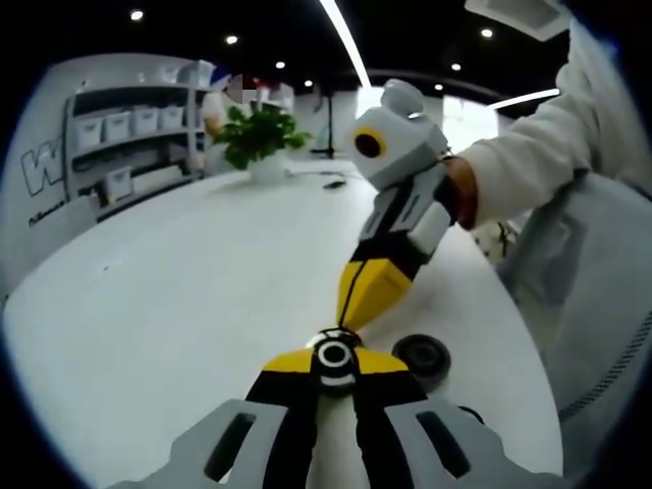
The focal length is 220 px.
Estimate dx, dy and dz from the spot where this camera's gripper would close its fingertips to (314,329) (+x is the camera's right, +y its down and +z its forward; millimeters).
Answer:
(-17, 4, 48)

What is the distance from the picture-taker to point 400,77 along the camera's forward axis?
3.75 m

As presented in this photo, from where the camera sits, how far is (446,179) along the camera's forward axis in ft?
0.43

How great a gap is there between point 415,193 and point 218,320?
0.19 meters

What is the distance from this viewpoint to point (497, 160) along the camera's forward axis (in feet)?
0.50

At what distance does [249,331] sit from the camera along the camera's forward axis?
0.16m

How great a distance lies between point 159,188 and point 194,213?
1.97 metres

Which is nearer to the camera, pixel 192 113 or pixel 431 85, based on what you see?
pixel 192 113

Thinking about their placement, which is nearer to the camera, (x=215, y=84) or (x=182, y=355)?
(x=182, y=355)

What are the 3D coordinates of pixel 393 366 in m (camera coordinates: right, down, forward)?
(0.029, 0.053, 0.087)

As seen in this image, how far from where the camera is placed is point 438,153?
14.2cm

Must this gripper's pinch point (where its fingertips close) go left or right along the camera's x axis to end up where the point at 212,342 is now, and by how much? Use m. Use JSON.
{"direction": "left", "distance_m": 0.098}

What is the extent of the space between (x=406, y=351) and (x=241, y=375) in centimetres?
11.1

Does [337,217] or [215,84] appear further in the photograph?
[215,84]

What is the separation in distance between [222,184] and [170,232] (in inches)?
21.07

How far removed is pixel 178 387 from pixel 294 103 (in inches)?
225.75

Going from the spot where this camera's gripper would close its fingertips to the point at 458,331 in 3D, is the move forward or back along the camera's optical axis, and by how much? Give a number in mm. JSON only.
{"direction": "forward", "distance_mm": 39}

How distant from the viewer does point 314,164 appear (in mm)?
1324

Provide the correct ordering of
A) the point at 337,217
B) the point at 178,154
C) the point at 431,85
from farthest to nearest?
the point at 431,85 → the point at 178,154 → the point at 337,217

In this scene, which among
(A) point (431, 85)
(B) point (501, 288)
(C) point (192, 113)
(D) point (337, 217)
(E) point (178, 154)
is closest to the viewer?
(B) point (501, 288)

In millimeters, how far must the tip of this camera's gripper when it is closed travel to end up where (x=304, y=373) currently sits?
37

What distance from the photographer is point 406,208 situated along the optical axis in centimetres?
14.4

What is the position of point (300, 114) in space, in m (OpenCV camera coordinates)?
(-0.753, -3.304, 4.511)

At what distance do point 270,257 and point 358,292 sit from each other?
16.6cm

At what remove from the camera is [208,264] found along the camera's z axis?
9.74 inches

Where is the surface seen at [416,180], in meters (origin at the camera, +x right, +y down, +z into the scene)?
(0.067, -0.055, 0.156)

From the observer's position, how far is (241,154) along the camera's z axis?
26.10 inches
